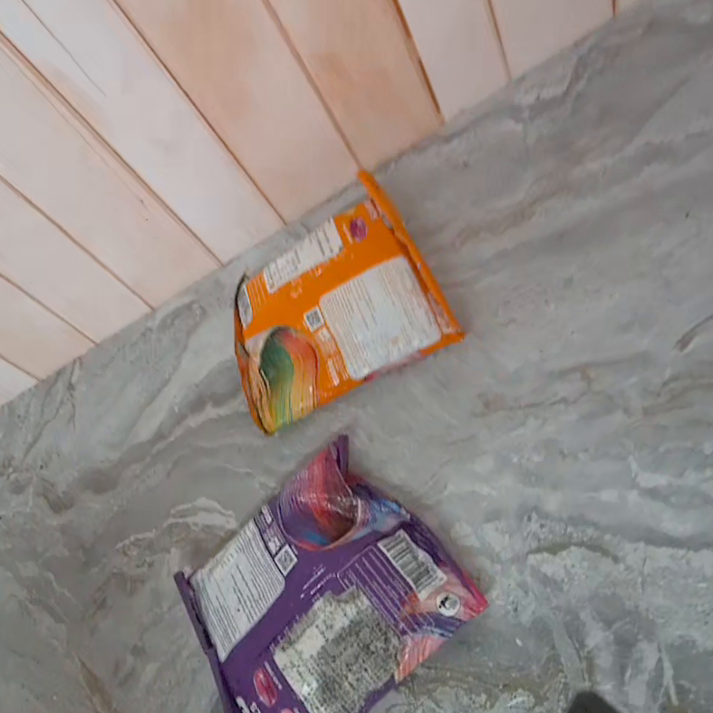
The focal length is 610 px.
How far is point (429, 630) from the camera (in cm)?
30.1
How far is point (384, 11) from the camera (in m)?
0.382
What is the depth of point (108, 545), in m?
0.467
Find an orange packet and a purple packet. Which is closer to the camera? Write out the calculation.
Orange packet: pixel (342, 311), depth ≈ 39.3 cm
Purple packet: pixel (330, 598), depth ≈ 32.2 cm
Compare the depths: 32.2 < 39.3
Answer: purple packet
